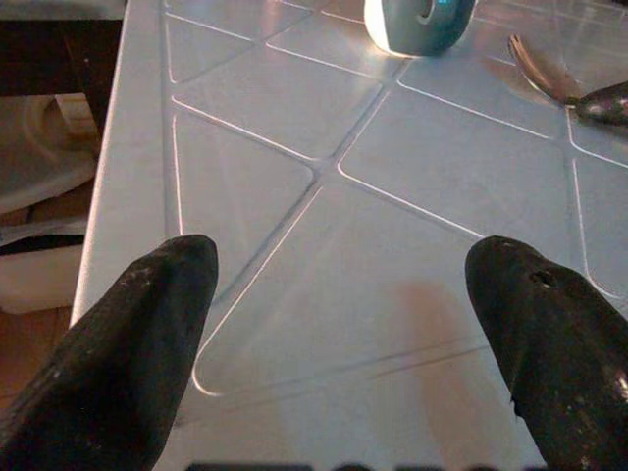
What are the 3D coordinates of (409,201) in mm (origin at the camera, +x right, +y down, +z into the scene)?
(40, -14, 173)

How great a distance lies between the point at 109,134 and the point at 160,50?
0.11 metres

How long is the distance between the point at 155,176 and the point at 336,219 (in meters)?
0.07

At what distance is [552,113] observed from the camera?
25.4 centimetres

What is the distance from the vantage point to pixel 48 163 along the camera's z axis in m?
0.85

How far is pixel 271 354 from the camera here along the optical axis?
115 mm

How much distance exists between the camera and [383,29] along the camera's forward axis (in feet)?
0.93

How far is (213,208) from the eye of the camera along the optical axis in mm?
154

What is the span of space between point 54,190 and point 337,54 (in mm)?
800

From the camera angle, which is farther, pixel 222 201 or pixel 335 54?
pixel 335 54

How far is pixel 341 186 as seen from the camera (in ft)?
0.57

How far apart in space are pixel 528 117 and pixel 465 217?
120 millimetres

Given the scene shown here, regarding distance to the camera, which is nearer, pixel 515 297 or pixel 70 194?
pixel 515 297

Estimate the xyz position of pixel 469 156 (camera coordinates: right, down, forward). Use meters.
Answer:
(0.078, -0.040, 0.205)

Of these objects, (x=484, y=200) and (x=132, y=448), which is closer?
(x=132, y=448)

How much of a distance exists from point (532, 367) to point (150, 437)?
0.228 ft

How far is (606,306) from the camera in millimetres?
67

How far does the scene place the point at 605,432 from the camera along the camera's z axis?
0.06 m

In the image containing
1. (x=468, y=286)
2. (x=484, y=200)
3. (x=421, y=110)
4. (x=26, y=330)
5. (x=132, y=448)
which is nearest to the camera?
(x=132, y=448)

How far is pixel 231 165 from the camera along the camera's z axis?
0.18 m

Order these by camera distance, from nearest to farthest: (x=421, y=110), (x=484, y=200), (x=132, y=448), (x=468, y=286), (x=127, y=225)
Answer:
(x=132, y=448)
(x=468, y=286)
(x=127, y=225)
(x=484, y=200)
(x=421, y=110)

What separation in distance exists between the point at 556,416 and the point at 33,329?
1.04 meters

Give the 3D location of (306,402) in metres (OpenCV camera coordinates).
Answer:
(-0.003, 0.045, 0.106)
